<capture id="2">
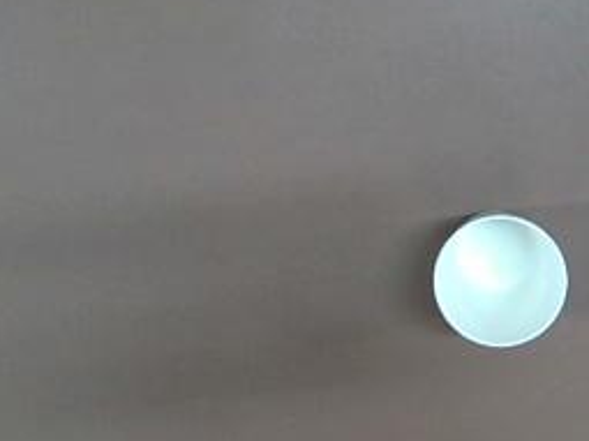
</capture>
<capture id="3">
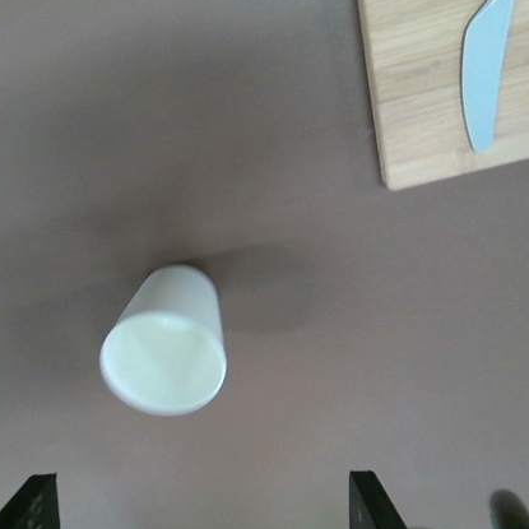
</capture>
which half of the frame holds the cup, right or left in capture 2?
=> Right
